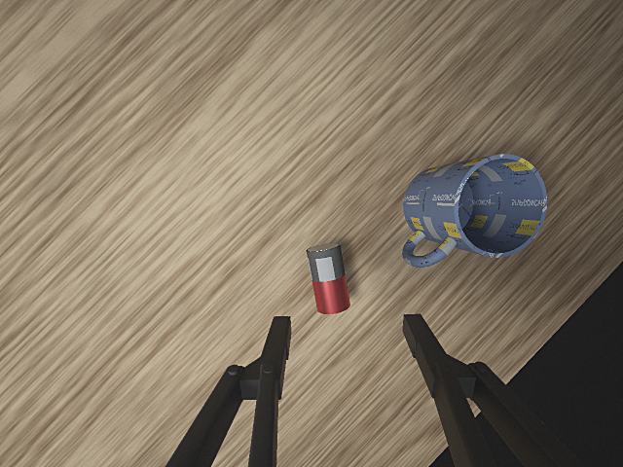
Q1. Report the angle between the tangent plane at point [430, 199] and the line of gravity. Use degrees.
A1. 0°

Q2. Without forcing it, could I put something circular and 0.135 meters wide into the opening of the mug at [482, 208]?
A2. No

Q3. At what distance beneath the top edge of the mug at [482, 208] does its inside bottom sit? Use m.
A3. 0.081 meters

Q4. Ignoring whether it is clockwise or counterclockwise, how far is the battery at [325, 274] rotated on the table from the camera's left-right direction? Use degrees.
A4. 80°

